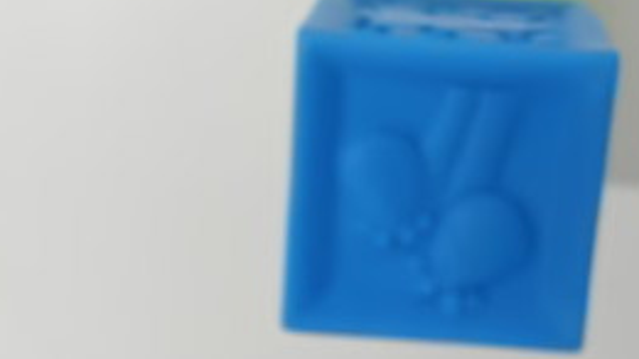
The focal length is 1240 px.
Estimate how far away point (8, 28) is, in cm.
30.4
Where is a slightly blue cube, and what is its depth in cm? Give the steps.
Position in the image: (453, 114)
Opposite edges: (293, 157), (602, 177)
Size in pixels = √((602 - 293)² + (177 - 157)²) = 310 px
Real size ≈ 5.2 cm
Distance from the camera = focal length × real size / size in pixels = 1240 × 5.2 / 310 = 20.8 cm
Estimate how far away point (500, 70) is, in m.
0.20
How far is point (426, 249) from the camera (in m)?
0.21
